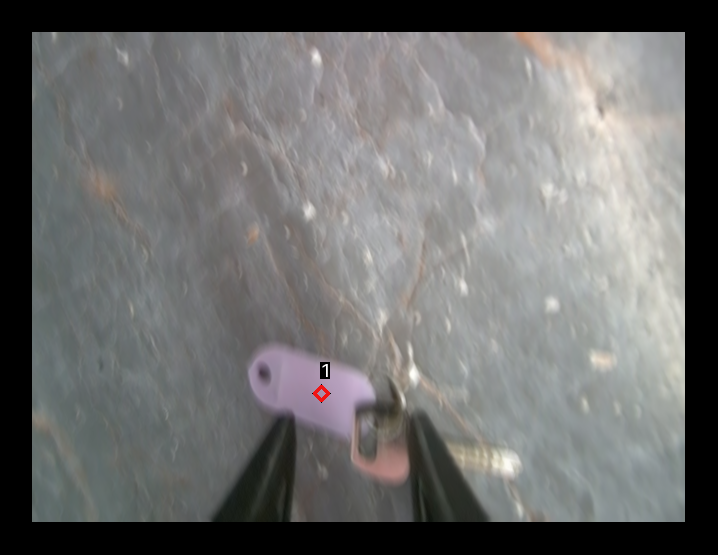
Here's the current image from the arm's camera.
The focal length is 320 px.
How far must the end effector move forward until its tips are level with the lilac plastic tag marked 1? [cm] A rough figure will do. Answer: 2
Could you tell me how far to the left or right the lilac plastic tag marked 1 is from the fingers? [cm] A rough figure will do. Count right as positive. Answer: -1
